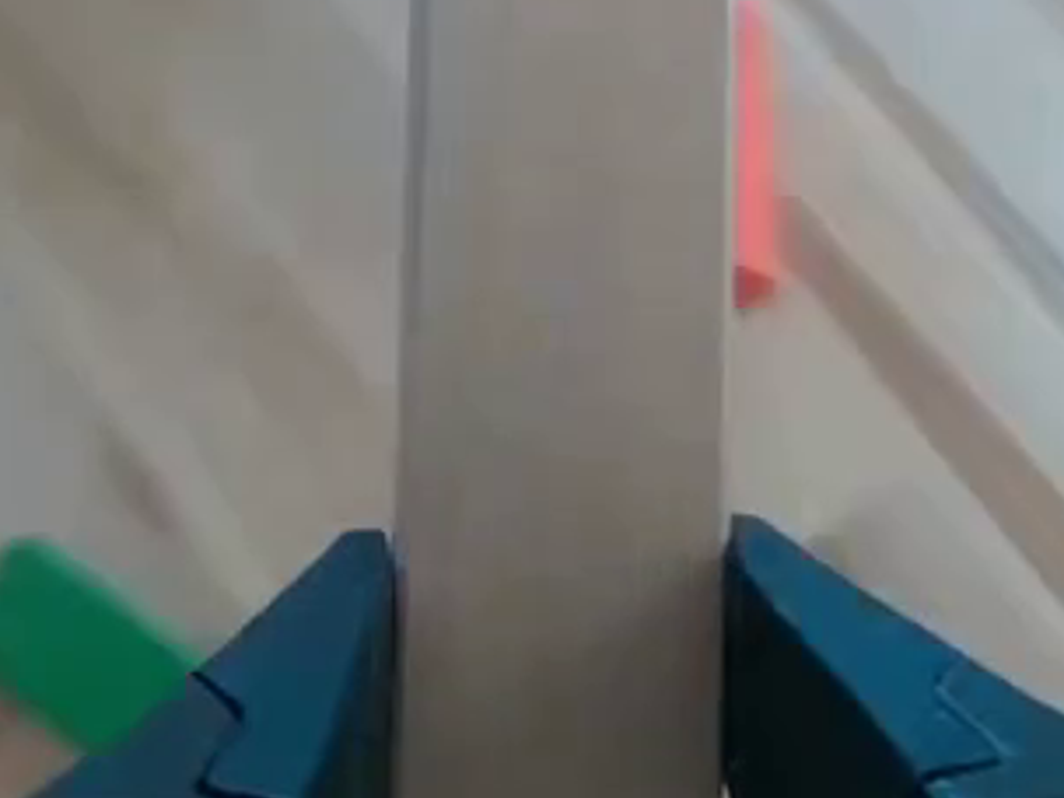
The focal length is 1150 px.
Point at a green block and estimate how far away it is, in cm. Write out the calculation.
Pixel: (47, 635)
Opposite edges: (22, 706), (112, 590)
Apparent size = sqrt((112 - 22)**2 + (706 - 590)**2) = 147 px
Physical size ~ 2.4 cm
Distance from the camera = focal length * physical size / apparent size = 1150 * 2.4 / 147 = 18.8 cm
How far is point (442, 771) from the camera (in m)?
0.100
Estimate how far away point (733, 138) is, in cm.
10.9
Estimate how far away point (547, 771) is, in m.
0.101
